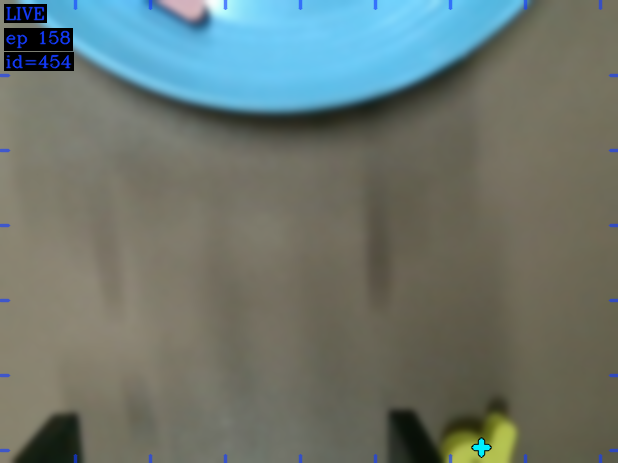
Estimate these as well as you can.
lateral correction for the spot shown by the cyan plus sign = right
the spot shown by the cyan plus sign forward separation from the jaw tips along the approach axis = 1 inch
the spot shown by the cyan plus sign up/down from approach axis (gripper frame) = down by 1 inch
